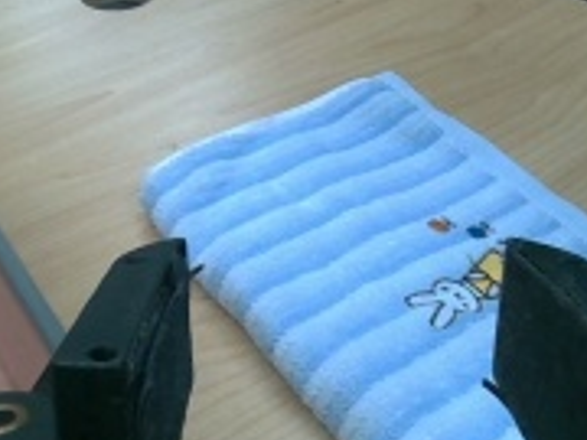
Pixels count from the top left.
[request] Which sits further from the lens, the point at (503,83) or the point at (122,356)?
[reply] the point at (503,83)
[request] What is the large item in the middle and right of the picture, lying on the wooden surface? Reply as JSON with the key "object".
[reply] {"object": "folded blue towel"}
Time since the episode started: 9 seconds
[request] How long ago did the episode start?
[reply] 9 seconds ago
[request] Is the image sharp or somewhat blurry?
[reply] The image is somewhat blurry and low in detail.
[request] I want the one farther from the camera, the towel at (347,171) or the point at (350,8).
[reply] the point at (350,8)
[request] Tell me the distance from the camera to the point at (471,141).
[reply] 0.338 metres
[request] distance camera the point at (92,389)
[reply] 0.070 metres
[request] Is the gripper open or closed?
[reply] It is open.
